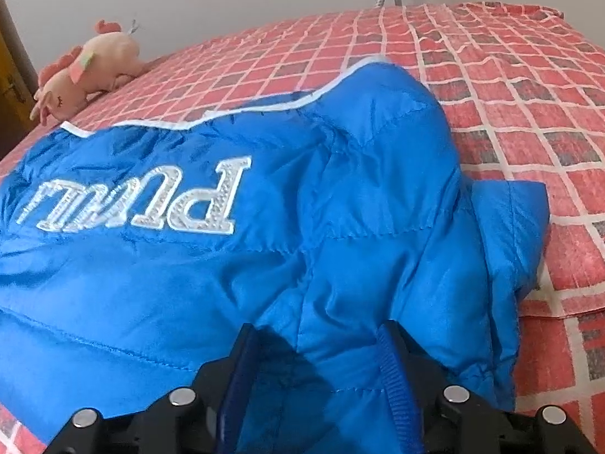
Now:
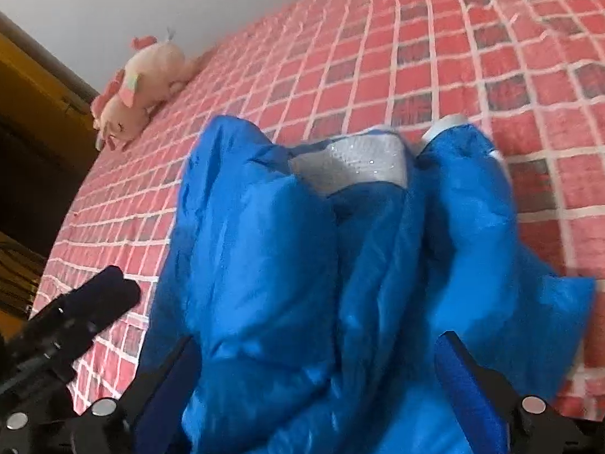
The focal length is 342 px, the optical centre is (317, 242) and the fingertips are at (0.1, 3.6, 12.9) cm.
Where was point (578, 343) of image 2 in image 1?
[540, 263]
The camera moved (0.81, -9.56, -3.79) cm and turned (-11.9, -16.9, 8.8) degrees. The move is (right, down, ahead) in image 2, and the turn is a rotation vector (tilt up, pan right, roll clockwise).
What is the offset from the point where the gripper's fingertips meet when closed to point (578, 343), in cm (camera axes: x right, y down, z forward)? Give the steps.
Match in image 1: (540, 263)
Lens distortion: too large to triangulate
Depth by eye ≈ 13.4 cm
Right of the camera ≈ 13.6 cm
Down from the camera ≈ 5.3 cm
From the fingertips = (right, down, depth) - fingertips = (13.6, 5.3, 13.4) - (0.1, 3.6, 12.9) = (13.5, 1.7, 0.5) cm
Between the fingers? no
